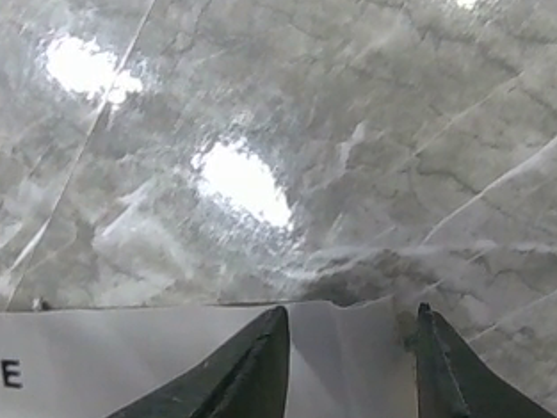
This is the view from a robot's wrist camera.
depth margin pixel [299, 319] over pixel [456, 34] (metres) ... 0.022
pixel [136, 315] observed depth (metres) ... 0.171
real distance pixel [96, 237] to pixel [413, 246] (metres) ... 0.075
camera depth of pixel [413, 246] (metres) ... 0.145
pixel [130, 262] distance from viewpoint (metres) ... 0.169
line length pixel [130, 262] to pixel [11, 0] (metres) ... 0.064
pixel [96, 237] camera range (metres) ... 0.171
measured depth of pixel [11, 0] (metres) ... 0.167
